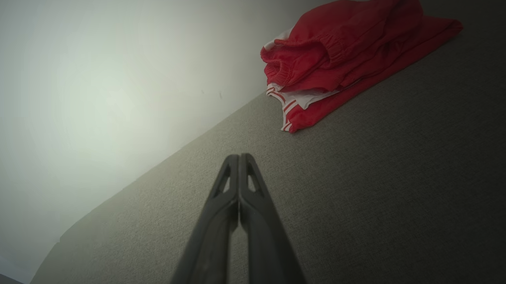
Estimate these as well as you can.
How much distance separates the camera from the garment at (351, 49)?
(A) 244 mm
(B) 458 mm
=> A
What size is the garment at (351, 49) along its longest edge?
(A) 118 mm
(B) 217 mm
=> B
